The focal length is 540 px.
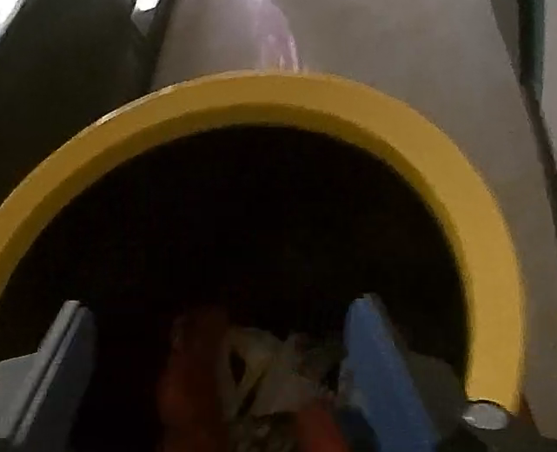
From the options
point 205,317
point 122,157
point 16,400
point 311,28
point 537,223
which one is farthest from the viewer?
point 311,28

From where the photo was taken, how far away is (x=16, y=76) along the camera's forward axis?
0.689 metres

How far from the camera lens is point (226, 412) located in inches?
15.40

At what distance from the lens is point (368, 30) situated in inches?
41.17

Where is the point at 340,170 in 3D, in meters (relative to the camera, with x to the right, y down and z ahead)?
(0.030, -0.027, 0.262)

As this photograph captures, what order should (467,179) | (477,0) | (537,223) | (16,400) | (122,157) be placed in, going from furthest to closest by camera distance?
(477,0) > (537,223) > (122,157) > (467,179) > (16,400)

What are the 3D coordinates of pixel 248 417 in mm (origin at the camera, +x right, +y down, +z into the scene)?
(-19, 144, 383)

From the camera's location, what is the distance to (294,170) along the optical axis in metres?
0.281

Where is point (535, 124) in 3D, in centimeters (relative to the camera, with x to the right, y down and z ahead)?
(35.4, -13.0, 66.2)

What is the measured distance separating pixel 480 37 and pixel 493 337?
926 millimetres

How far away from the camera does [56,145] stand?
0.795 meters

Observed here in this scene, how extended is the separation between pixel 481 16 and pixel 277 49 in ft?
1.451

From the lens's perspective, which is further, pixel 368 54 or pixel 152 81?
pixel 152 81

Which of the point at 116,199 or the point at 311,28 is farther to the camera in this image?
the point at 311,28

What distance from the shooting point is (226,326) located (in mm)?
402

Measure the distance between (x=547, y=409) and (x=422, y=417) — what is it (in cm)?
58.2

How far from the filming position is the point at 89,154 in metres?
0.280

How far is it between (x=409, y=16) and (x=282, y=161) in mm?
892

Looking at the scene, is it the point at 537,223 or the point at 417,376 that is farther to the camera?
the point at 537,223

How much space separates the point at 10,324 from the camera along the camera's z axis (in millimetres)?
262

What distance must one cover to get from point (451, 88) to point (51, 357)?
91.7 centimetres

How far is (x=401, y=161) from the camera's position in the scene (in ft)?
0.728

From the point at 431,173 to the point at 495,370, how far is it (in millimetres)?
84
